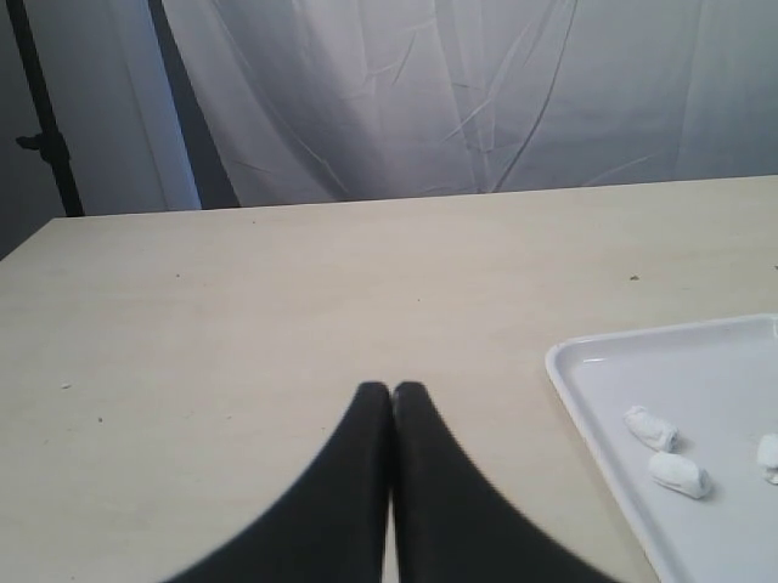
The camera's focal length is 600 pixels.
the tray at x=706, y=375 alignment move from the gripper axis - right by 0.204 m, then down by 0.132 m
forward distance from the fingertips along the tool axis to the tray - 0.238 m
